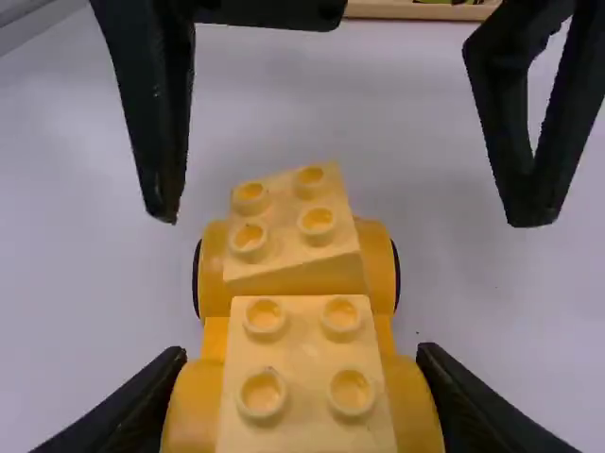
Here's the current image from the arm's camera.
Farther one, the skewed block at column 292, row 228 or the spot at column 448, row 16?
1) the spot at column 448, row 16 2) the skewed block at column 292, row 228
1
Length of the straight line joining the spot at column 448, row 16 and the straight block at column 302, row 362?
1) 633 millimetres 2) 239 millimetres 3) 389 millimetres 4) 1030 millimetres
3
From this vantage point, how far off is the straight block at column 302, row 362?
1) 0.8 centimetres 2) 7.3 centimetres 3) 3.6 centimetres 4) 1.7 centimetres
2
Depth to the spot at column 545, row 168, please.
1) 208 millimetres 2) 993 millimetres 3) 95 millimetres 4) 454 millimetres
3
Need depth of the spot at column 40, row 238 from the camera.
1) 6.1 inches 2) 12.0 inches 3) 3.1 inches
1
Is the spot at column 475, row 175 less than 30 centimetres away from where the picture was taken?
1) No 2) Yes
2
